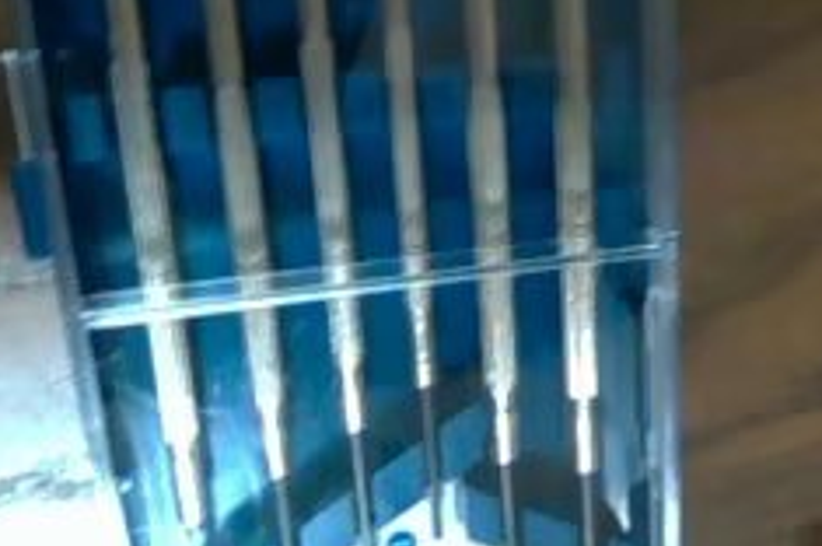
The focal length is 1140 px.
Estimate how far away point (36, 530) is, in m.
0.148
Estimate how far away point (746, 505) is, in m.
0.167
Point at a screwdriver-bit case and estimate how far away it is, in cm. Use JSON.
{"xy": [341, 330], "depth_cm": 13.8}
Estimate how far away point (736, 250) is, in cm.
15.5
